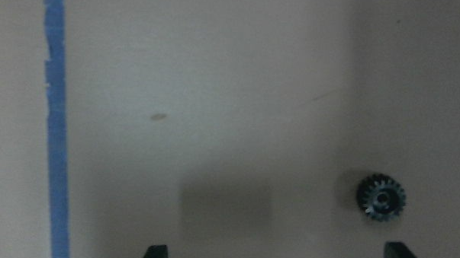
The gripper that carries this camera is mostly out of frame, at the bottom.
The sideways and vertical offset from the gripper's axis to the bearing gear is 0.06m to the right and 0.02m up.
The forward distance from the fingertips along the tool axis to the bearing gear is 0.02m.
